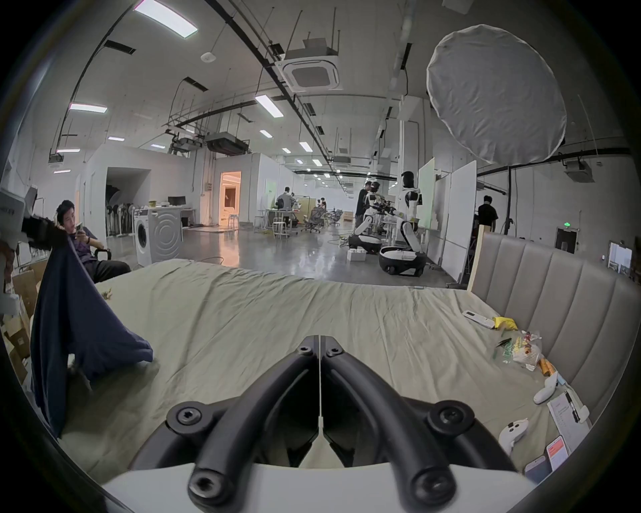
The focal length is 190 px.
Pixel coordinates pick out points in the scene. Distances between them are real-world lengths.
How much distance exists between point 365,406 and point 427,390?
0.417 metres

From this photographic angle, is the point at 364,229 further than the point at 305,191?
No

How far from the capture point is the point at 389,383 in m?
0.346

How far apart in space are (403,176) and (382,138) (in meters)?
5.000

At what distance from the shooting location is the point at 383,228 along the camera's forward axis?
433.7 centimetres

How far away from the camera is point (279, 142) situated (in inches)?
267.74

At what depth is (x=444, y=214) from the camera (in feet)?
9.815

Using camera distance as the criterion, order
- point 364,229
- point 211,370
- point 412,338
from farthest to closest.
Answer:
point 364,229 > point 412,338 > point 211,370

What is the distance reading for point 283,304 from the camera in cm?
68.8

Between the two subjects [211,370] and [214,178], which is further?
[214,178]

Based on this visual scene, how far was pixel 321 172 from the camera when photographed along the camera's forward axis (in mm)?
6861

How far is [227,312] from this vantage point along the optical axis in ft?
1.904

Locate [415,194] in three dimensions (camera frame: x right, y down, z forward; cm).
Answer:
(132.3, -87.0, 236.3)

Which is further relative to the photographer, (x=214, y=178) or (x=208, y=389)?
(x=214, y=178)

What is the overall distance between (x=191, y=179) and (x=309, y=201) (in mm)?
4999

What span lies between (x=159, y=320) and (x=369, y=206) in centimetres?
384.7

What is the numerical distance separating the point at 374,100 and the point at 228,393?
7370 mm

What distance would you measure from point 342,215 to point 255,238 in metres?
3.283

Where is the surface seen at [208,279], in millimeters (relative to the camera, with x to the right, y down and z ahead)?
(-558, 110, 837)

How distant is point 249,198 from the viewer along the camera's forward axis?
665.3 centimetres

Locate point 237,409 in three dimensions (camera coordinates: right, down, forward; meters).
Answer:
(-0.028, 0.052, 0.046)

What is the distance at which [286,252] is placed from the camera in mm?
3808

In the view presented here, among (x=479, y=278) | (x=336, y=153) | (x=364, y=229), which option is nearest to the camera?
(x=479, y=278)
